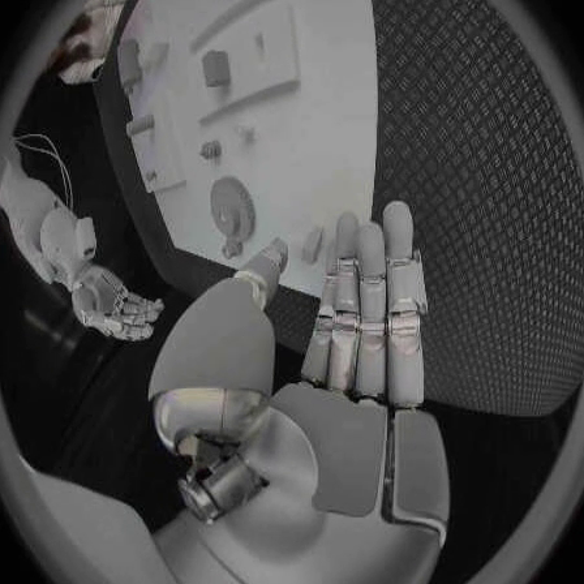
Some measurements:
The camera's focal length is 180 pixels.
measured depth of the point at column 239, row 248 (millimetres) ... 218
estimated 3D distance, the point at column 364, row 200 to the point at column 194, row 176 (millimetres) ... 209
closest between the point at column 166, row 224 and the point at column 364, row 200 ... point at column 364, row 200
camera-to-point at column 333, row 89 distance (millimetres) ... 86
